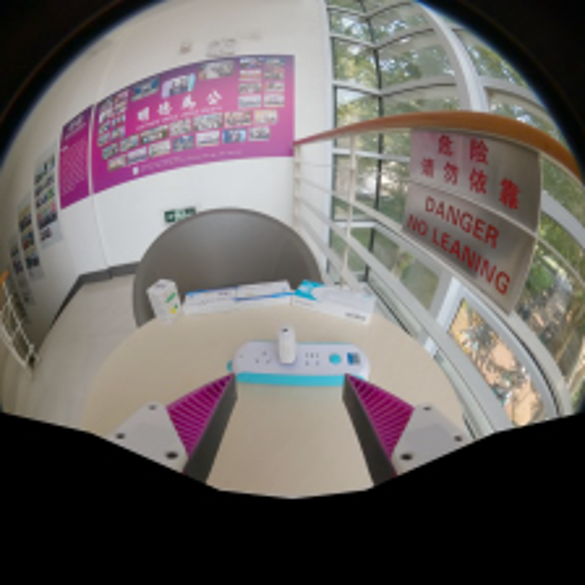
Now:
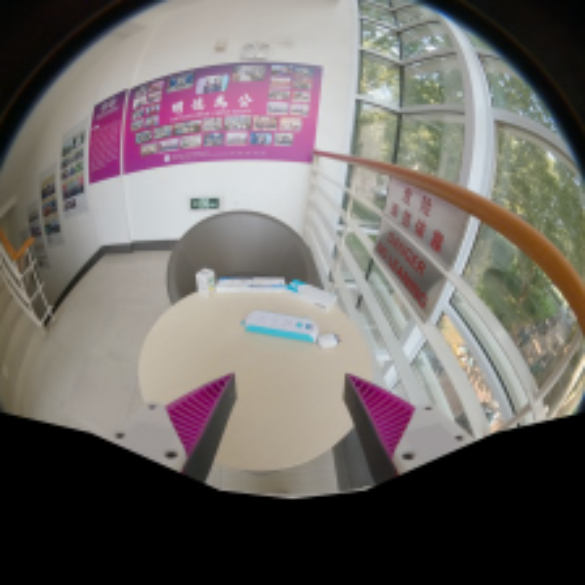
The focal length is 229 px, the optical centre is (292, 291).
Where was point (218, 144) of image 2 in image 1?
[188, 148]
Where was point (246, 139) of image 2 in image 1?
[219, 138]
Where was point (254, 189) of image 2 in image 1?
[233, 192]
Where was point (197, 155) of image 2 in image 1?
[167, 162]
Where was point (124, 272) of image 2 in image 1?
[102, 301]
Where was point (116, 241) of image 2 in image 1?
[93, 268]
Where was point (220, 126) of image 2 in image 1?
[190, 128]
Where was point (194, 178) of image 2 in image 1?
[166, 189]
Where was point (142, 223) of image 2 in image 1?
[117, 245]
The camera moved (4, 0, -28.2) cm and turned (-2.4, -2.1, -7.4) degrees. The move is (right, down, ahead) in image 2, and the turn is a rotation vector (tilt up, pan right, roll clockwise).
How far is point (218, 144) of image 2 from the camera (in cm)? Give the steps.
Match in image 1: (188, 148)
Lens distortion: too large to triangulate
Depth by eye ≈ 188.2 cm
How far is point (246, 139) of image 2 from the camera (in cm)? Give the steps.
Match in image 1: (219, 138)
Lens distortion: too large to triangulate
Depth by eye ≈ 188.8 cm
